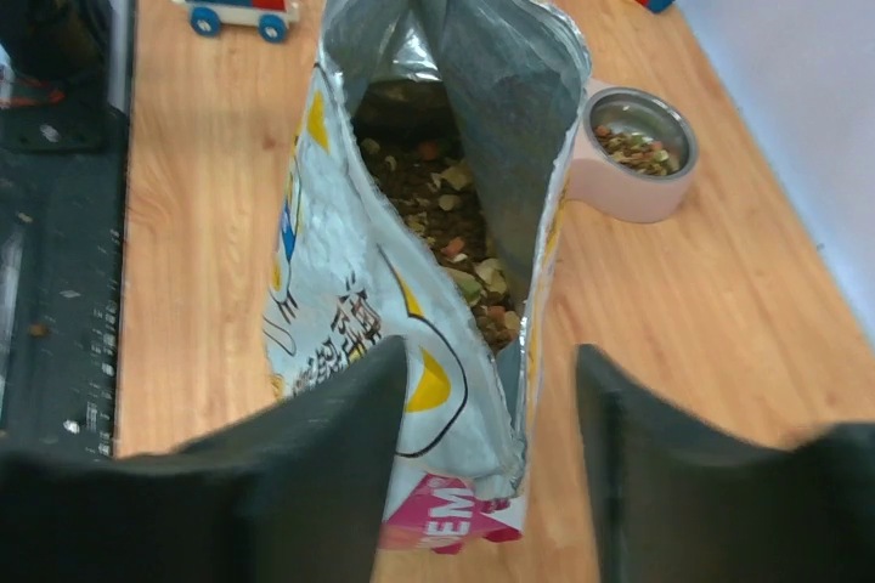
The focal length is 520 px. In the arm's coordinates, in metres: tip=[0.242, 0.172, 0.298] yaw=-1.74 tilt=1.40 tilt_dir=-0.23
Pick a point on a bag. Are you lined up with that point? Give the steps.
Bag: pixel (474, 66)
Going straight down, the gripper lands at: (489, 351)
Error right in the picture ≈ -0.003 m
Error up in the picture ≈ 0.158 m
Picture right, in the arm's axes = (cos(yaw), sin(yaw)) = (cos(-1.74), sin(-1.74)) = (-0.168, -0.986)
Picture up, in the arm's axes = (-sin(yaw), cos(yaw)) = (0.986, -0.168)
Move = error right * picture right + error up * picture up = -0.003 * (-0.168, -0.986) + 0.158 * (0.986, -0.168) = (0.156, -0.024) m
Goal = tip + move = (0.242, 0.172) + (0.156, -0.024) = (0.398, 0.148) m
Length of the move = sqrt(0.156^2 + (-0.024)^2) = 0.158 m
Lined up (within 0.02 m)? 0.158 >= 0.02, so no
